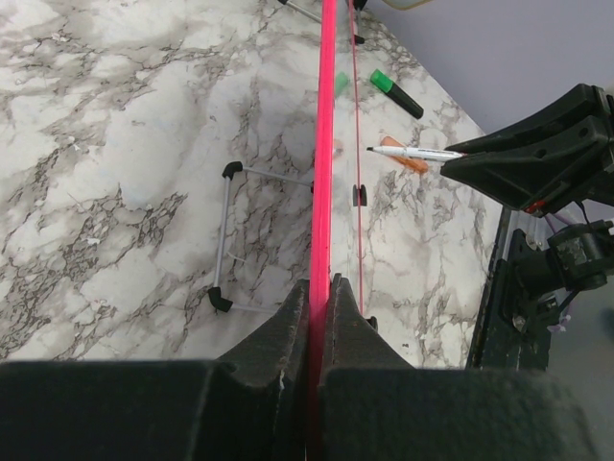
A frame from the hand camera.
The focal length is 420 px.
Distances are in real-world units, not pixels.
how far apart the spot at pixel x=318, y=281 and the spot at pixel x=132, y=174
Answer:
30.6 cm
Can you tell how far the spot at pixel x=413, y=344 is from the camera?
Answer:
46.9 cm
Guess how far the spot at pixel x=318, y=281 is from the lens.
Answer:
12.5 cm
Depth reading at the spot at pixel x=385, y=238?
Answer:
51.6 cm
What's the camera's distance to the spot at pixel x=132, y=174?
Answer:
38.0 cm
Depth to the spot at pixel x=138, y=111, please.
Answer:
40.8 cm
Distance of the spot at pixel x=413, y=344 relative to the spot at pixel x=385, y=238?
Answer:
13.2 cm
